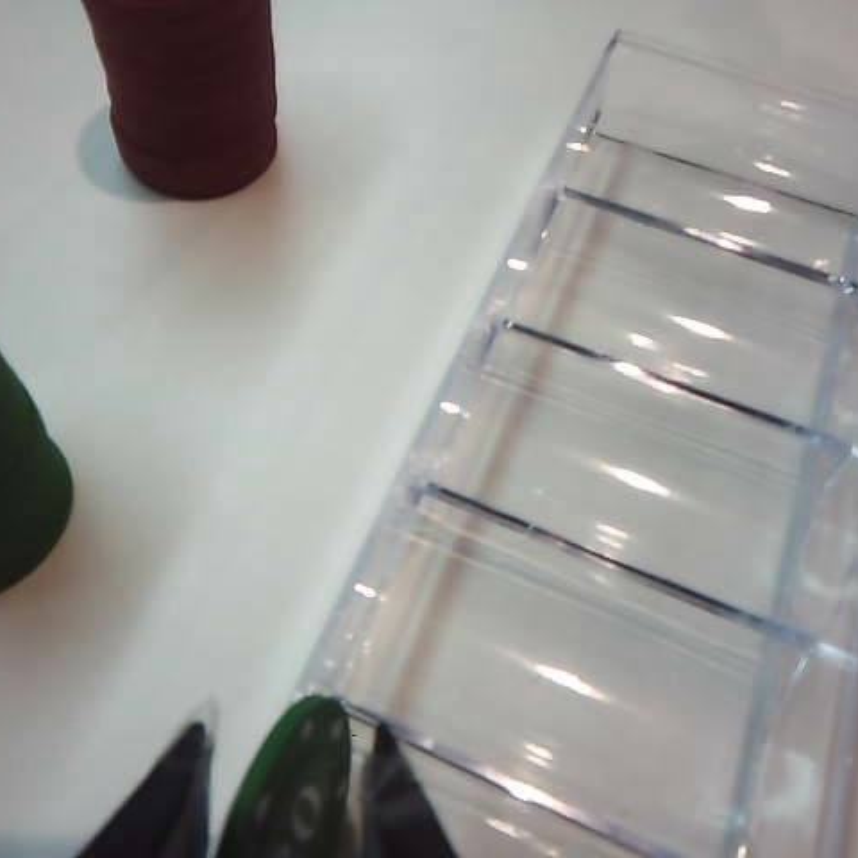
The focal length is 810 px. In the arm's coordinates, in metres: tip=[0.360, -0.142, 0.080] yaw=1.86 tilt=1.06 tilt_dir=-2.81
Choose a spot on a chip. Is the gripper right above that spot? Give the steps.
Chip: at (294, 787)
Where the gripper would land: (299, 771)
Offset right in the image ~ -0.001 m
Offset up in the image ~ -0.001 m
Image right, in the arm's axes = (cos(yaw), sin(yaw)) = (cos(1.86), sin(1.86)) = (-0.285, 0.958)
Image up, in the arm's axes = (-sin(yaw), cos(yaw)) = (-0.958, -0.285)
Move = offset right * image right + offset up * image up = -0.001 * (-0.285, 0.958) + (-0.001) * (-0.958, -0.285) = (0.001, -0.001) m
Target = tip + move = (0.360, -0.142) + (0.001, -0.001) = (0.361, -0.143) m
Distance to move = sqrt(0.001**2 + (-0.001)**2) = 0.001 m
Lined up (within 0.02 m)? 0.001 < 0.02, so yes
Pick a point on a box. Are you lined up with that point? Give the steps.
Box: at (674, 538)
Where the gripper would land: (299, 771)
Offset right in the image ~ 0.066 m
Offset up in the image ~ 0.049 m
Image right, in the arm's axes = (cos(yaw), sin(yaw)) = (cos(1.86), sin(1.86)) = (-0.285, 0.958)
Image up, in the arm's axes = (-sin(yaw), cos(yaw)) = (-0.958, -0.285)
Move = offset right * image right + offset up * image up = 0.066 * (-0.285, 0.958) + 0.049 * (-0.958, -0.285) = (-0.066, 0.049) m
Target = tip + move = (0.360, -0.142) + (-0.066, 0.049) = (0.294, -0.093) m
Distance to move = sqrt((-0.066)**2 + 0.049**2) = 0.082 m
Lined up (within 0.02 m)? 0.082 >= 0.02, so no
